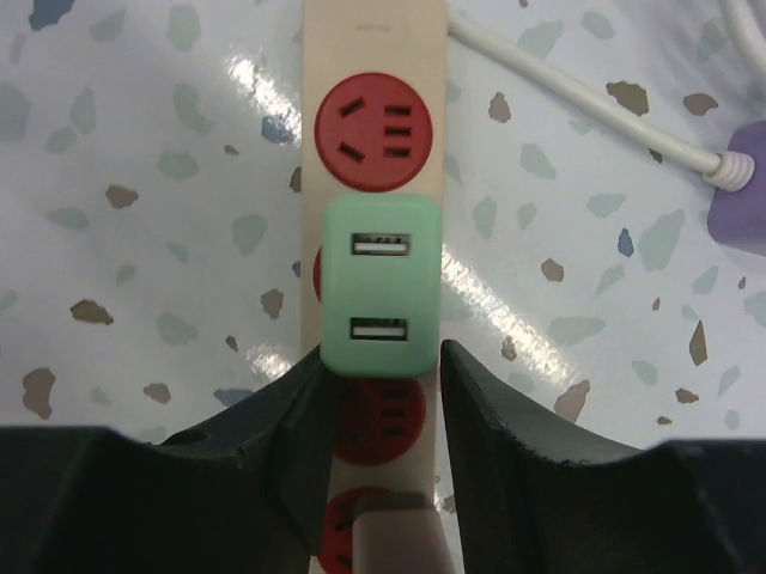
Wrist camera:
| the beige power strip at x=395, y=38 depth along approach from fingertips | 7.2 centimetres |
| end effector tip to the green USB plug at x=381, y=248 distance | 5.4 centimetres |
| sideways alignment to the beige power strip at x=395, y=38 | right 0.2 centimetres |
